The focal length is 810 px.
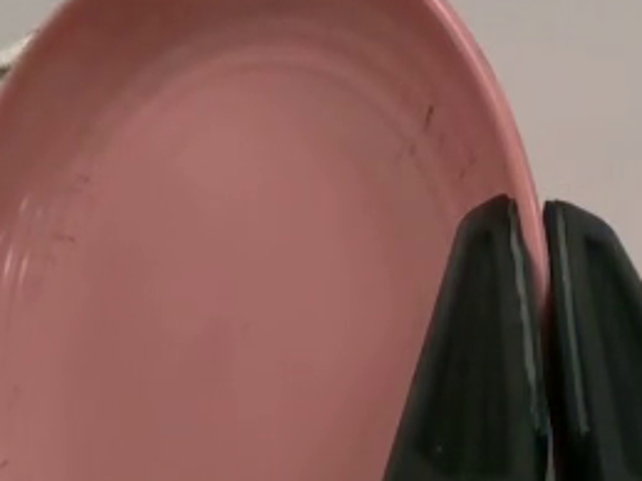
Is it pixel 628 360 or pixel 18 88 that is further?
pixel 18 88

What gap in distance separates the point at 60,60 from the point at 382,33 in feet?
0.27

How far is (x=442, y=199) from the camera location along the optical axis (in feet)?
0.48

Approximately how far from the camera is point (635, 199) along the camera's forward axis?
1.349 feet

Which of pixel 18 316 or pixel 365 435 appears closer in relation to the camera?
pixel 365 435

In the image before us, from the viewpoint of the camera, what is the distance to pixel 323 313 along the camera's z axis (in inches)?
6.51

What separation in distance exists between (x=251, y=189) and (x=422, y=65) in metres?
0.05

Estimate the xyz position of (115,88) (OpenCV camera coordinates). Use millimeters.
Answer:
(-47, -36, 202)

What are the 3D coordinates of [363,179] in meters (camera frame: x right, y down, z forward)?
(0.008, -0.012, 0.161)

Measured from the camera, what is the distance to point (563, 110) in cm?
50.1

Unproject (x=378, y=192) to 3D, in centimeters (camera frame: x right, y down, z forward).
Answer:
(1.1, -0.9, 15.8)

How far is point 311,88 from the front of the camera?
171 millimetres

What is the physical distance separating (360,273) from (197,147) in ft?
0.18

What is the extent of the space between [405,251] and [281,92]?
0.154ft

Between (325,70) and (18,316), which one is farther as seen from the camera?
(18,316)

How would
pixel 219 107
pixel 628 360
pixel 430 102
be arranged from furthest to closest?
1. pixel 219 107
2. pixel 430 102
3. pixel 628 360

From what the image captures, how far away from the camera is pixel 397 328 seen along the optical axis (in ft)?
0.50

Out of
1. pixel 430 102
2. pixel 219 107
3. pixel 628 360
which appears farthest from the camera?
pixel 219 107

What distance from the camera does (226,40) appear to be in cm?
18.5

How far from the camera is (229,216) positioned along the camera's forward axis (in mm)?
183

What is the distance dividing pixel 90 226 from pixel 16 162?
2.4 centimetres

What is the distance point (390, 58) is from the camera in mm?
155

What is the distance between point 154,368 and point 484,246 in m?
0.10
